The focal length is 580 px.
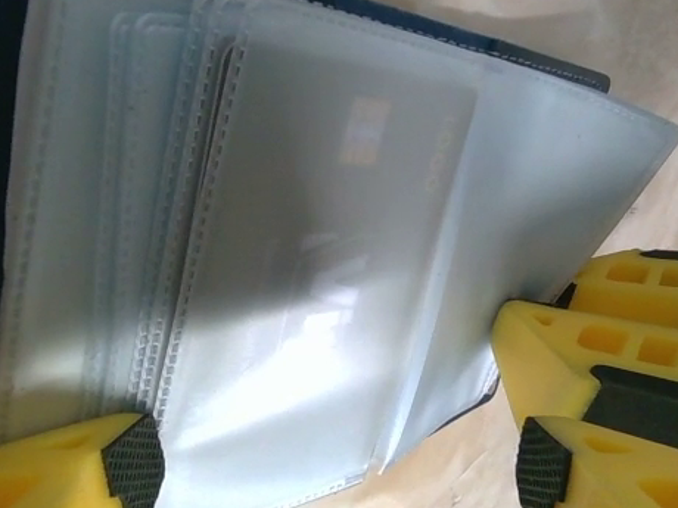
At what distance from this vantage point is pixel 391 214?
4.33 inches

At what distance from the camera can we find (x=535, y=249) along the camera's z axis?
148 mm

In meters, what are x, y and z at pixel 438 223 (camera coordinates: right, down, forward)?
(0.021, -0.006, 0.120)

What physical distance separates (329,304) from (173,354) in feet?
0.100

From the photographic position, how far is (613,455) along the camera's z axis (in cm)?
7.7

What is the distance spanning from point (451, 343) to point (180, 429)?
0.071 m

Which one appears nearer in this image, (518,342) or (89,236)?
(89,236)

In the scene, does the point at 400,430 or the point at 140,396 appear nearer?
the point at 140,396

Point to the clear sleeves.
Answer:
(313, 314)

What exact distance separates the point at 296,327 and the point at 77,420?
0.126 feet

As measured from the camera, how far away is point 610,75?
17.0 centimetres

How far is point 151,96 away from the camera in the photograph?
74mm

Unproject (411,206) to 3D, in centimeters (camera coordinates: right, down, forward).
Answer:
(1.4, -0.9, 11.3)

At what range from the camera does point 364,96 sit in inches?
3.70

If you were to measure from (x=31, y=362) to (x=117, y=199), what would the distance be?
0.025 m

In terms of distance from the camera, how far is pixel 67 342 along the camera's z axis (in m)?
0.081

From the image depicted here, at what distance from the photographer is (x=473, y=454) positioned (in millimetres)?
205

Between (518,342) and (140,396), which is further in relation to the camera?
(518,342)

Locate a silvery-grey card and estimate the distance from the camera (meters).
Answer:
[342, 211], 0.102 meters
